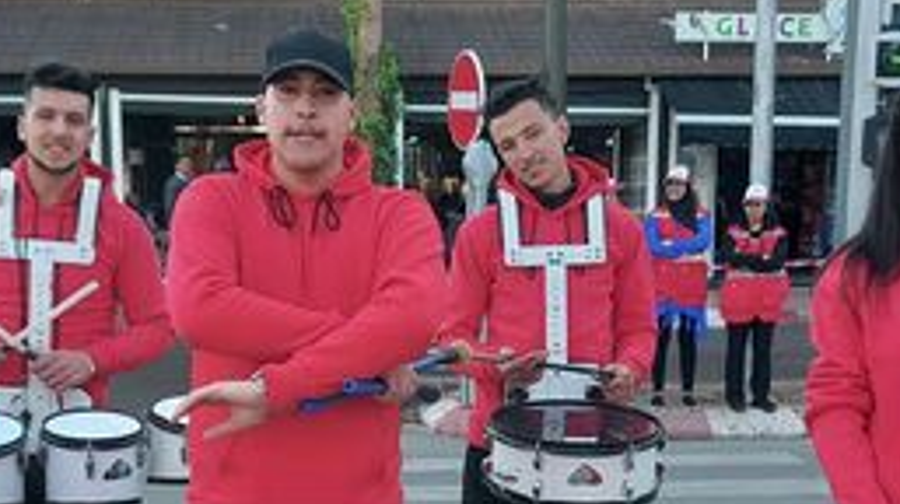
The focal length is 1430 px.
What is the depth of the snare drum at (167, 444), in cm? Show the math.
Opposite edges: (164, 397), (168, 484)
Physical size: about 24.6 cm
Apparent size = sqrt((168 - 164)^2 + (484 - 397)^2) = 87 px
Distance from the camera = focal length * physical size / apparent size = 1430 * 24.6 / 87 = 404.3 cm
